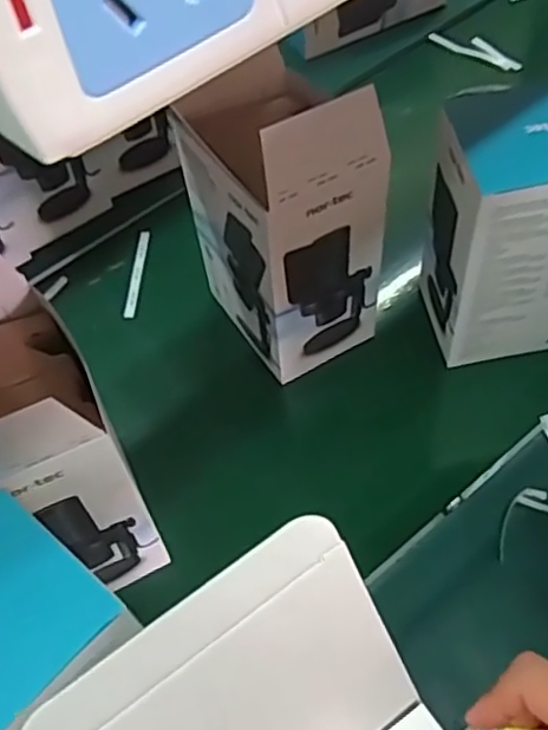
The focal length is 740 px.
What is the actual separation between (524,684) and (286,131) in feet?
1.226

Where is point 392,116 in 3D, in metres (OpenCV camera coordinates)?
(0.179, -0.374, 1.134)

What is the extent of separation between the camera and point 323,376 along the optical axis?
0.820 m

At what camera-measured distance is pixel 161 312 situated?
32.04 inches

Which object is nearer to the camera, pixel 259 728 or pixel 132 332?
pixel 259 728

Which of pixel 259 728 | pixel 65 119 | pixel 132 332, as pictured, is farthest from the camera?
pixel 132 332

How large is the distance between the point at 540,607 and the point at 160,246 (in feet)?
1.834

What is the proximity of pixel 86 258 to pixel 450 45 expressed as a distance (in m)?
0.581

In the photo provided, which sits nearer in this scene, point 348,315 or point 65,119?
point 65,119

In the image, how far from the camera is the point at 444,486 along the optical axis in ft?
2.785

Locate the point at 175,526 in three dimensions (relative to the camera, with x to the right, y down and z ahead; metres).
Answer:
(-0.104, 0.170, 0.773)

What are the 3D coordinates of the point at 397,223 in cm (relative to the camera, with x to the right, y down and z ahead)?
(20.1, -22.9, 121.6)

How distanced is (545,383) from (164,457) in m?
0.423

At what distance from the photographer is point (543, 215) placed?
578 mm

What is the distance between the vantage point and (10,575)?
0.420 meters

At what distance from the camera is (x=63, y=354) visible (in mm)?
532

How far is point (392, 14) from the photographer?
104.0cm

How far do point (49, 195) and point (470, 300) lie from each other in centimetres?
47.8

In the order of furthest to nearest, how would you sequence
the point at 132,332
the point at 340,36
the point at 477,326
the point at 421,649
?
the point at 340,36 > the point at 132,332 > the point at 477,326 > the point at 421,649

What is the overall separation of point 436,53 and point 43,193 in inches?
23.52

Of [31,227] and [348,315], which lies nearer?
[348,315]

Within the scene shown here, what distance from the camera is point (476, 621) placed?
611 millimetres

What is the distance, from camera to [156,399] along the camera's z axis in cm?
76.6
